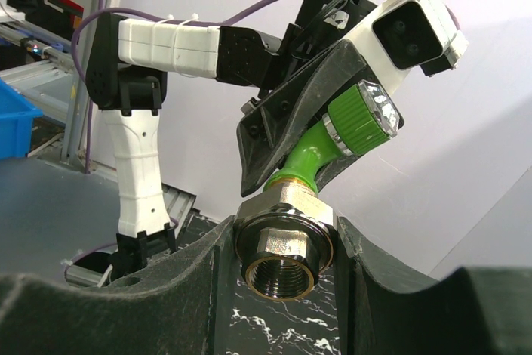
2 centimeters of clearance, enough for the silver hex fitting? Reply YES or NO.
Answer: NO
